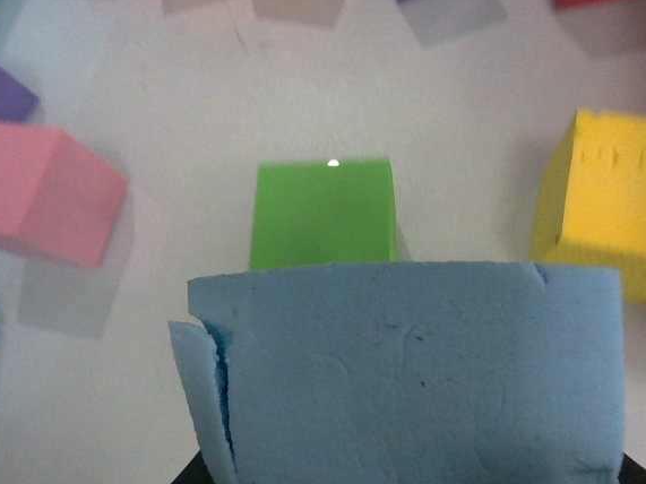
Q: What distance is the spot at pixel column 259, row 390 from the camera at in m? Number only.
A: 0.063
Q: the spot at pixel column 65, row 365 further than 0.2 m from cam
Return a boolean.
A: True
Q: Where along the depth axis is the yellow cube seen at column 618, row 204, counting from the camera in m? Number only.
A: 0.176
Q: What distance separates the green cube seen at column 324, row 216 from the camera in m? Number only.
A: 0.197
